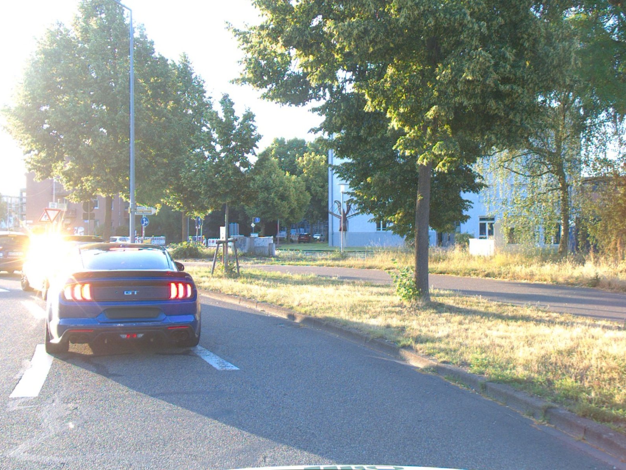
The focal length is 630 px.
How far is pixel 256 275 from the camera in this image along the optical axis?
1994 centimetres

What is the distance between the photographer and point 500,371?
629cm

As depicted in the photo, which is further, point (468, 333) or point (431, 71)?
point (431, 71)

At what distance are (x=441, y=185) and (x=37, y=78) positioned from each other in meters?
16.3

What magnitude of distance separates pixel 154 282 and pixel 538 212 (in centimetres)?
2257

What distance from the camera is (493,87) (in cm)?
1037

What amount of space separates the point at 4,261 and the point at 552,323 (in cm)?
2005

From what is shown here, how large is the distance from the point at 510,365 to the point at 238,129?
591 inches

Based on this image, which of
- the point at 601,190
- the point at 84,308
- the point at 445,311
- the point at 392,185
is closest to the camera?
the point at 84,308

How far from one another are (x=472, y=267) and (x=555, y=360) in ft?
46.8

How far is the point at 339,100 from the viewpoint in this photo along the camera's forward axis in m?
14.4

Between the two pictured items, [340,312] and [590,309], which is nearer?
[340,312]

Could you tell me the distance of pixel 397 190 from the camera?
2649 centimetres

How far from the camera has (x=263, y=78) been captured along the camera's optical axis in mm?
14068

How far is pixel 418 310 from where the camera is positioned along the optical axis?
11.3 meters

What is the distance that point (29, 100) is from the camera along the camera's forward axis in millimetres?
25208

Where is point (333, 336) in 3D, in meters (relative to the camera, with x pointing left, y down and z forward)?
(-0.30, 1.42, 9.32)

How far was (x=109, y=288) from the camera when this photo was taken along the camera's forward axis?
730 centimetres

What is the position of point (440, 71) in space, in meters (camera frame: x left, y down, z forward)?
(-1.93, -2.34, 9.50)

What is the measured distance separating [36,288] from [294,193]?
208 ft

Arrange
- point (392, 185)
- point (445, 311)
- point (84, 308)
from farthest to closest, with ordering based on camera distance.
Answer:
point (392, 185) > point (445, 311) > point (84, 308)

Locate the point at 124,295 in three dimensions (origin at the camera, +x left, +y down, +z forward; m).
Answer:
(2.19, 0.67, 7.37)

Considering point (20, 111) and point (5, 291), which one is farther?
point (20, 111)
